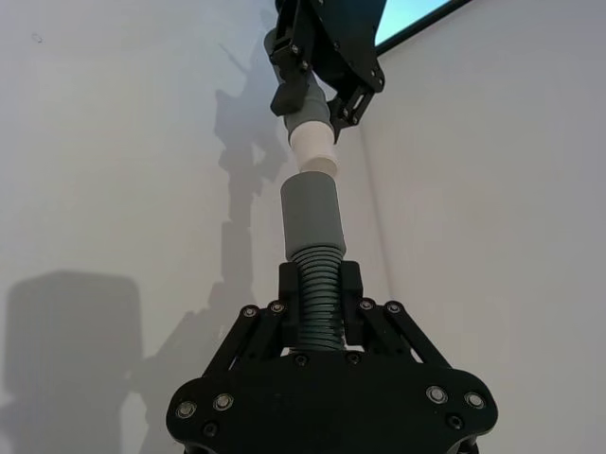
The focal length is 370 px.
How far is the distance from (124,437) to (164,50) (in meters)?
0.261

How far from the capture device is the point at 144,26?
27.3 centimetres

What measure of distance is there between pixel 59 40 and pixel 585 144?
541mm

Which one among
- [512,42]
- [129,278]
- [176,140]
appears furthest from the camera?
[512,42]

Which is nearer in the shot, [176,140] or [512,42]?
[176,140]

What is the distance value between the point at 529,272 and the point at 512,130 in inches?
8.32

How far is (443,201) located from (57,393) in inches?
19.92

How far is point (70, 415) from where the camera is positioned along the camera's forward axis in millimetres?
127

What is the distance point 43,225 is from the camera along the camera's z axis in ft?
0.489

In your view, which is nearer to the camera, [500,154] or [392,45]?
[500,154]

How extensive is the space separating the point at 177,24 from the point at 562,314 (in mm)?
471

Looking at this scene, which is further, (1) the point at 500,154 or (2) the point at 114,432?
(1) the point at 500,154

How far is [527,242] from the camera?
0.437 m

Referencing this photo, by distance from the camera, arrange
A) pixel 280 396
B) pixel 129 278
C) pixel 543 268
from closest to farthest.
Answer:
pixel 280 396 → pixel 129 278 → pixel 543 268

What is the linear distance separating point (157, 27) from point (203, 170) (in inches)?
4.89

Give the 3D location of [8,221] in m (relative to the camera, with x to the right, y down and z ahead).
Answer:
(-0.112, -0.002, 0.139)

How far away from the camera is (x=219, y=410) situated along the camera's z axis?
0.331ft

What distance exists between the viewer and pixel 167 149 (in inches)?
9.50

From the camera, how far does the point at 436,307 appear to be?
18.72 inches

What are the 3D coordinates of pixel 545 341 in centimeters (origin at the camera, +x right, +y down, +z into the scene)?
(25.5, 12.2, 38.9)

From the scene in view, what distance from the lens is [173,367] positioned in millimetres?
172

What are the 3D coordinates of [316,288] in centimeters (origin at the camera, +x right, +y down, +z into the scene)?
(0.5, 2.7, 16.1)

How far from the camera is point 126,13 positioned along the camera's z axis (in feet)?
0.857
